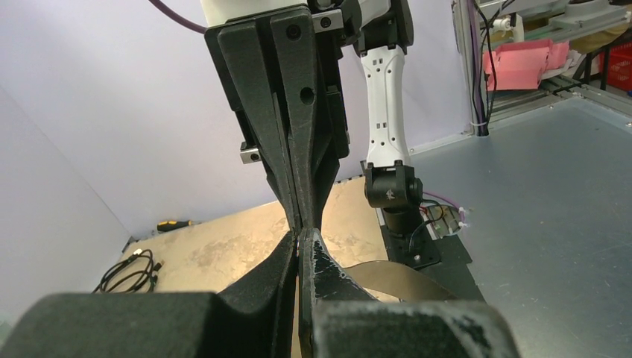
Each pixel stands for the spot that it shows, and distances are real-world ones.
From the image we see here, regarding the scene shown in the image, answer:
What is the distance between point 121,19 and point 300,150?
0.721m

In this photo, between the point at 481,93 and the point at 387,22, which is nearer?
the point at 387,22

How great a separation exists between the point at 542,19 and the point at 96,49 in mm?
1401

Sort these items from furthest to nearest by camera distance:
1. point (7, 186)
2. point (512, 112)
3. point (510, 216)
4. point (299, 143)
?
1. point (512, 112)
2. point (7, 186)
3. point (510, 216)
4. point (299, 143)

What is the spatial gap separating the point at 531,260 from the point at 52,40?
1.005 metres

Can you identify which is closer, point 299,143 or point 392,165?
point 299,143

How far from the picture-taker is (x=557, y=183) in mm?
566

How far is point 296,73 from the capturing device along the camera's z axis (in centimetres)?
16.2

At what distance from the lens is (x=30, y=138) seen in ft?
2.482

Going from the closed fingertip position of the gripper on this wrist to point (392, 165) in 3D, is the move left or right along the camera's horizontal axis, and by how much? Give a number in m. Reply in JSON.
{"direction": "right", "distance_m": 0.120}

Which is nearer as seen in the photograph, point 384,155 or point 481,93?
point 384,155

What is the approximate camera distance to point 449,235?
55.0 cm

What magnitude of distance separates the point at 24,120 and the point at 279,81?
90.7 cm

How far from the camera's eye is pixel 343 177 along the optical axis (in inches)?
34.15

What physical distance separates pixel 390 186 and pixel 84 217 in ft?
2.666

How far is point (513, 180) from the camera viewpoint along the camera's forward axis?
1.993 ft

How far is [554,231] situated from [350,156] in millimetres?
475

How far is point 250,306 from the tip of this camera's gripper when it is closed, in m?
0.083

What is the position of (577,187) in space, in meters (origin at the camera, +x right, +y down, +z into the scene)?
(0.439, 0.010, 0.543)

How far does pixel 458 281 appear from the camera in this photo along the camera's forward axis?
0.472 m

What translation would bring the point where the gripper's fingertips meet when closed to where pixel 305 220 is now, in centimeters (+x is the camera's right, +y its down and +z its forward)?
(0.0, -0.5, 1.4)

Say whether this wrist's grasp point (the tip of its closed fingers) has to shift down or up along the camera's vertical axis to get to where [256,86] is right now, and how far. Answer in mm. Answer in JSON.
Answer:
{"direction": "up", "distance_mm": 74}

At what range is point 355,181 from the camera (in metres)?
0.803

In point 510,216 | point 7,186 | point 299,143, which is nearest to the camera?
point 299,143

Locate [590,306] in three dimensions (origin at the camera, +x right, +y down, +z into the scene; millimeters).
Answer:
(328, 152, 385)

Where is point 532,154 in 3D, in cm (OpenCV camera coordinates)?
(43.5, -5.6, 65.3)

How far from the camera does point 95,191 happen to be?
89.3 centimetres
